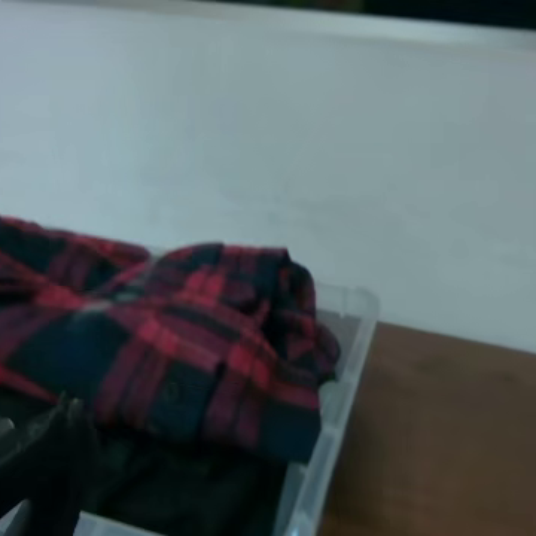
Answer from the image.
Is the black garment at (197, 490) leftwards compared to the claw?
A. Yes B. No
A
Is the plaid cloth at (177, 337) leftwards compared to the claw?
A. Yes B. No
A
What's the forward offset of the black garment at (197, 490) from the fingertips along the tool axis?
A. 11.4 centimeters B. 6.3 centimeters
A
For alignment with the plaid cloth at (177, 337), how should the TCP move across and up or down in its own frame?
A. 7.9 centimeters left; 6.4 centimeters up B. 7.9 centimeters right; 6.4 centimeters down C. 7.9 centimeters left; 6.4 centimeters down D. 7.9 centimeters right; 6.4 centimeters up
C
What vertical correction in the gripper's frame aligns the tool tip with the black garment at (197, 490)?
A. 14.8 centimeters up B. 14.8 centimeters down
B
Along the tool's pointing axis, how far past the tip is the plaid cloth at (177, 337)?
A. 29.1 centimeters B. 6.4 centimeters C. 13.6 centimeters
C
